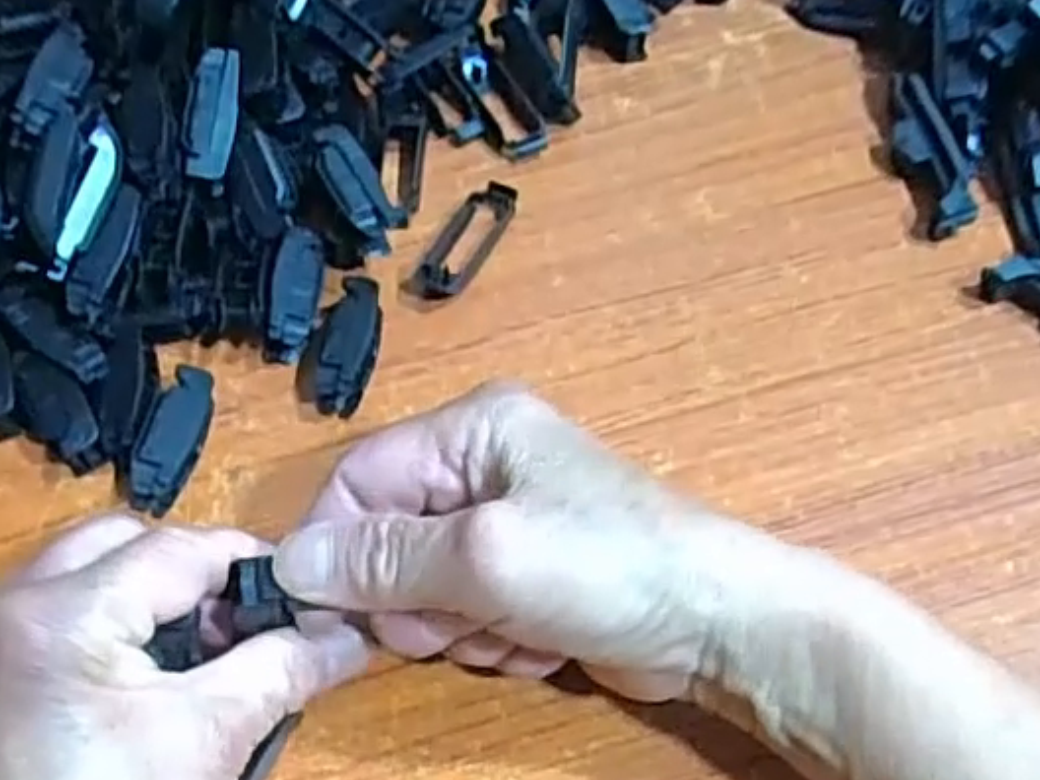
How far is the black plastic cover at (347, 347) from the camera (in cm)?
39.0
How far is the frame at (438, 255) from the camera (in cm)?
41.6
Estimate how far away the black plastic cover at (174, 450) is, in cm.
37.2
